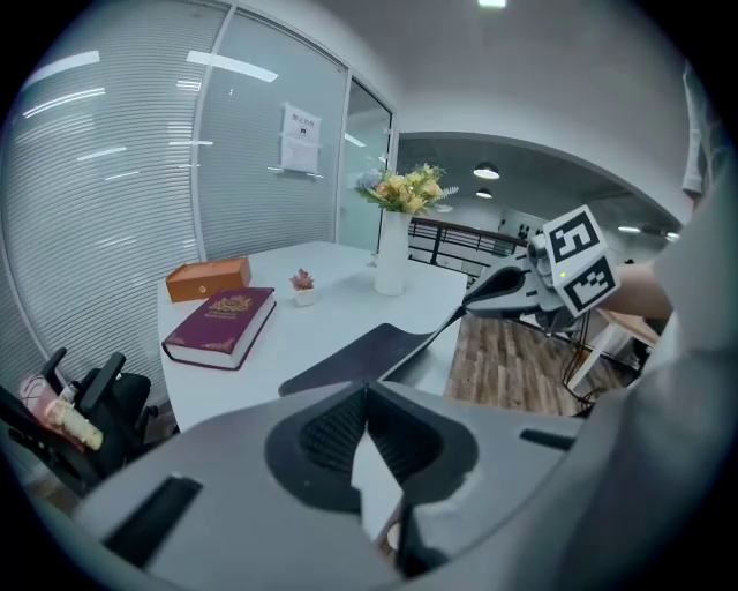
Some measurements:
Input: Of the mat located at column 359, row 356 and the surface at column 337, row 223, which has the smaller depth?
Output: mat located at column 359, row 356
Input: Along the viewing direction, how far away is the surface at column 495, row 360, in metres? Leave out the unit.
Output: 1.254
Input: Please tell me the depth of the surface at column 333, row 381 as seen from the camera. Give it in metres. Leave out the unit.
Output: 0.240
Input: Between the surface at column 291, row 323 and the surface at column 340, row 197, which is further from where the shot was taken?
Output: surface at column 340, row 197
